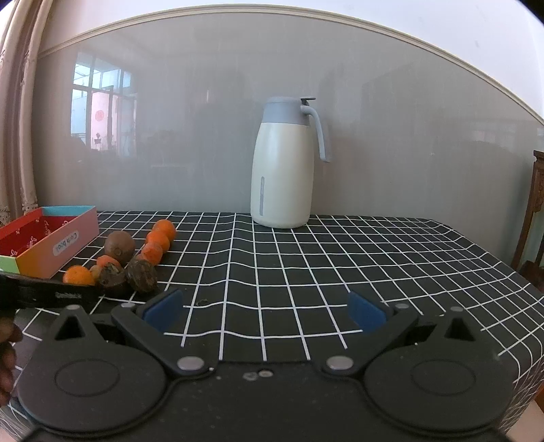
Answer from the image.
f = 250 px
Let me know the depth of the point at (78, 169). A rough figure will do. Approximately 57 cm.
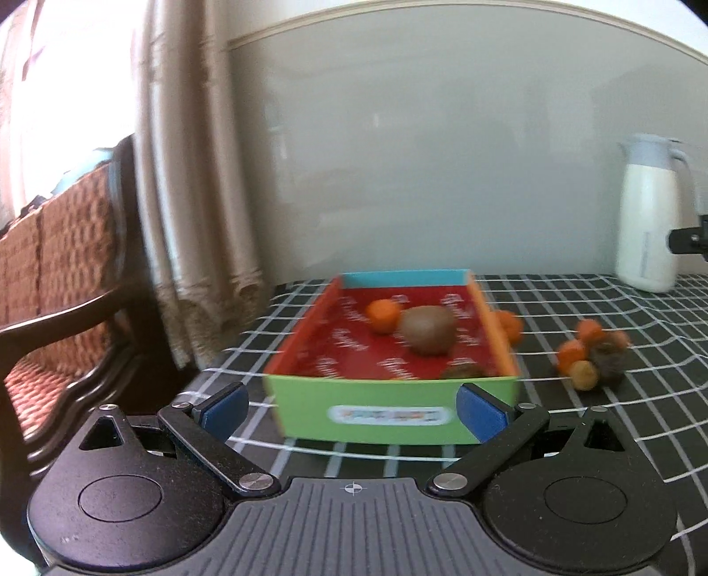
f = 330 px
Let me know the depth of the point at (226, 207). A rough figure will do. Approximately 58 cm.
